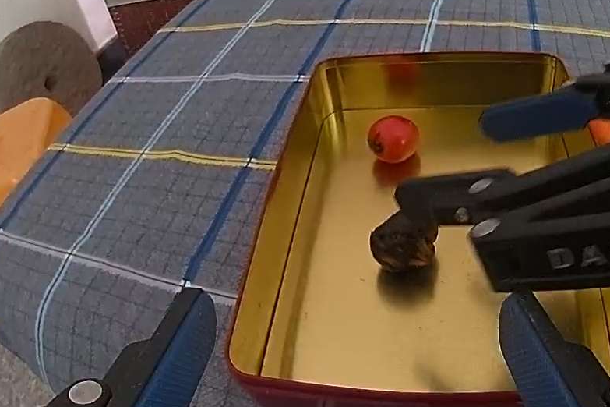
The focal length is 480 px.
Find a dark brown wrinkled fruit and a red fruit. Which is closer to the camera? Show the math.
Dark brown wrinkled fruit: pixel (404, 249), depth ≈ 24.2 cm
Red fruit: pixel (394, 139), depth ≈ 30.3 cm
Comparison: 24.2 < 30.3
Answer: dark brown wrinkled fruit
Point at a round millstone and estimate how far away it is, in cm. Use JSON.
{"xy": [42, 65], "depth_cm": 135.8}
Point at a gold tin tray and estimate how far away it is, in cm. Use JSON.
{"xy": [268, 233], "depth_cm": 23.9}
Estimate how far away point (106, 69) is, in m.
1.68
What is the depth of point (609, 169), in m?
0.12
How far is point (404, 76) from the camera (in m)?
0.34
